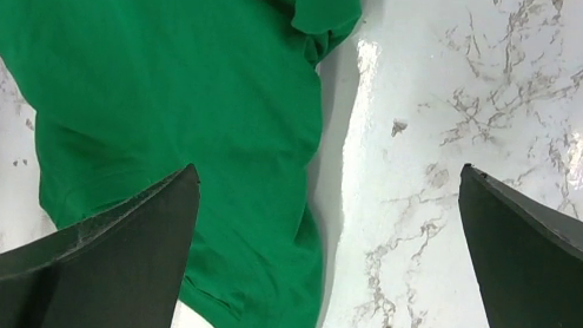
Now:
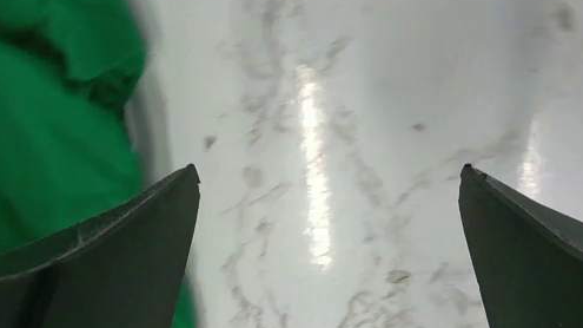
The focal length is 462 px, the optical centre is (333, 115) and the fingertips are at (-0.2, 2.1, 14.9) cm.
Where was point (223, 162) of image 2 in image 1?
[406, 152]
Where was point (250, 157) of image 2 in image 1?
[441, 155]
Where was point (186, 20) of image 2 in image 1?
out of view
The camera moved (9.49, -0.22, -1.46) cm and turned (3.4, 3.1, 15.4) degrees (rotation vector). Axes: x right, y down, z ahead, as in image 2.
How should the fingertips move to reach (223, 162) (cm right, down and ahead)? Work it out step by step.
Match in image 1: (406, 152)
Lens distortion: small
Without the rotation = (406, 152) rotated by (-3.4, -3.1, -15.4) degrees = (392, 162)
Parallax in x = 392 - 223 = 169 px
Pixels from centre = 392 - 333 = 59 px
Depth = (focal length * move right - pixels from centre * move ahead) / parallax = (462 * 9.49 - 59 * (-1.46)) / 169 = (4384.38 - (-86.14)) / 169 = 4470.52 / 169 = 26.5 cm
Right of the camera = (x - centre x) * depth / focal length = (223 - 333) * 26.5 / 462 = -6.3 cm
Down from the camera = (y - centre y) * depth / focal length = (162 - 115) * 26.5 / 462 = 2.7 cm
Offset = (right, down, depth) - fingertips = (-6.3, 2.7, 26.5) - (-0.2, 2.1, 14.9) = (-6.1, 0.6, 11.6) cm
Would the fingertips close on that exact spot? no
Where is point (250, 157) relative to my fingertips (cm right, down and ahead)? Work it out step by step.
Match in image 1: (441, 155)
Lens distortion: small
Without the rotation = (441, 155) rotated by (-3.4, -3.1, -15.4) degrees = (426, 155)
Parallax in x = 426 - 250 = 176 px
Pixels from centre = 426 - 333 = 93 px
Depth = (focal length * move right - pixels from centre * move ahead) / parallax = (462 * 9.49 - 93 * (-1.46)) / 176 = (4384.38 - (-135.78)) / 176 = 4520.16 / 176 = 25.7 cm
Right of the camera = (x - centre x) * depth / focal length = (250 - 333) * 25.7 / 462 = -4.6 cm
Down from the camera = (y - centre y) * depth / focal length = (157 - 115) * 25.7 / 462 = 2.3 cm
Offset = (right, down, depth) - fingertips = (-4.6, 2.3, 25.7) - (-0.2, 2.1, 14.9) = (-4.4, 0.2, 10.8) cm
Would the fingertips close on that exact spot? no
